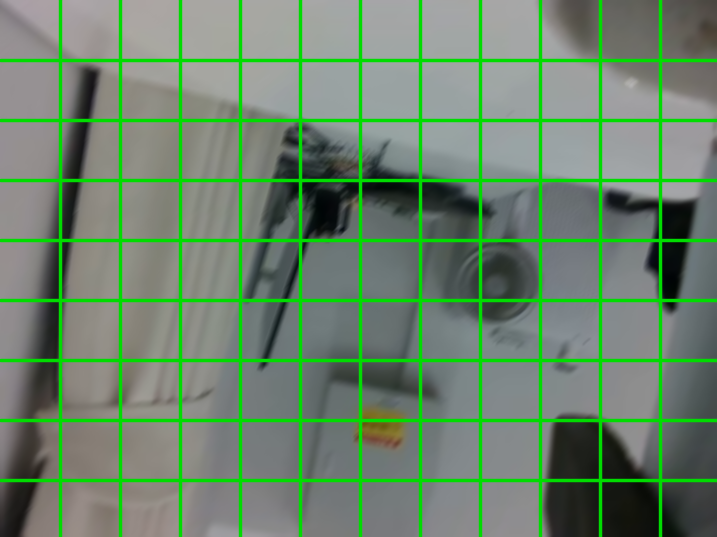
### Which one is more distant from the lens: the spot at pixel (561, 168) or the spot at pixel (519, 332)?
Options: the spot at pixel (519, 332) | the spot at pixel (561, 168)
the spot at pixel (519, 332)

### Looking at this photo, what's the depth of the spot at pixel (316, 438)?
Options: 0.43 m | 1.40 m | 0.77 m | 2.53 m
2.53 m

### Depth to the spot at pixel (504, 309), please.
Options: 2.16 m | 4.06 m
2.16 m

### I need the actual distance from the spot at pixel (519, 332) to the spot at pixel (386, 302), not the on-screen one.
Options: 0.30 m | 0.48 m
0.48 m

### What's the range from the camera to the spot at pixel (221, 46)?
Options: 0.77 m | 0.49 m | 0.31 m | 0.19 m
0.49 m

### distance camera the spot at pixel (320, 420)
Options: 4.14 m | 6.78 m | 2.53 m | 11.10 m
2.53 m

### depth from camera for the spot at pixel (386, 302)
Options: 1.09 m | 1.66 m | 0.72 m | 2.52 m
2.52 m

